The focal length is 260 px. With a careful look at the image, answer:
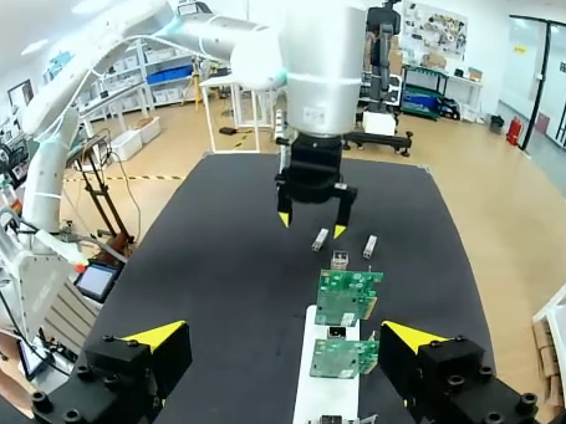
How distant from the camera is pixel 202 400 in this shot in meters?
0.268

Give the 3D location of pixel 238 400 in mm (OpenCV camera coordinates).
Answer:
(-61, 242, 271)

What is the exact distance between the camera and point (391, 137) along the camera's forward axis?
229.8 centimetres

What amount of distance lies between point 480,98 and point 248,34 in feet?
16.592

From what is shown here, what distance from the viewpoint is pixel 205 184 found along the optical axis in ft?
2.155

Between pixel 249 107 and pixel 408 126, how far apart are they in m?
2.007

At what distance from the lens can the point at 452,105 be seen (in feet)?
10.853

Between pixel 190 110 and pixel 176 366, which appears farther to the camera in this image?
pixel 190 110

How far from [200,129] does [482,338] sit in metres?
3.278

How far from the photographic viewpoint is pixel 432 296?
375 millimetres

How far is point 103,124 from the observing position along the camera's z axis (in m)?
3.963

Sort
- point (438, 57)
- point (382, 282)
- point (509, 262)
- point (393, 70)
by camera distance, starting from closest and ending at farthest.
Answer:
point (382, 282) < point (509, 262) < point (393, 70) < point (438, 57)

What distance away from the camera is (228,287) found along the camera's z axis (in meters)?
0.416

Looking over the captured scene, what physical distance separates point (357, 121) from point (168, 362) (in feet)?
9.614

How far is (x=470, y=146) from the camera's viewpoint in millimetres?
2632

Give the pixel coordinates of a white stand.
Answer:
[330, 410]

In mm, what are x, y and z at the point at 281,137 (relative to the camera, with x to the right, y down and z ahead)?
(-3, -116, 396)

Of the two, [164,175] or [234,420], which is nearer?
[234,420]
